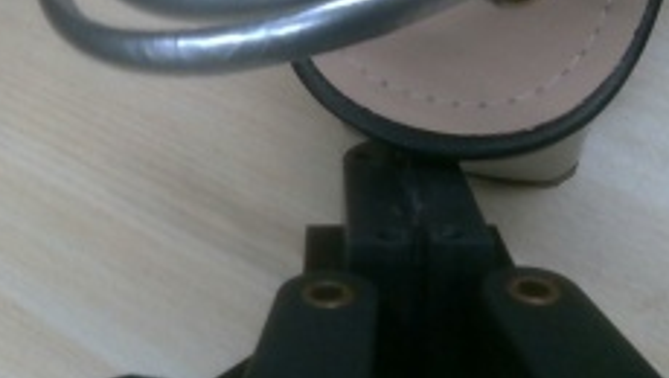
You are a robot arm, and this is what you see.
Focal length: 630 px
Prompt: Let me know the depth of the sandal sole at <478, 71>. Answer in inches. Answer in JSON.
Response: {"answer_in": 3.4}

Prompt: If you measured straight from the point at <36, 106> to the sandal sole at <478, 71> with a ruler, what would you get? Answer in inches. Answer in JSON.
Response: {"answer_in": 4.8}

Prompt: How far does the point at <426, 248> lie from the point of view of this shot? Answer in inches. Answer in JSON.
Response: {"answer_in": 3.1}

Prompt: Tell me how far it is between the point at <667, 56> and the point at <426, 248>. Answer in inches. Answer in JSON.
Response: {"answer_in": 3.2}

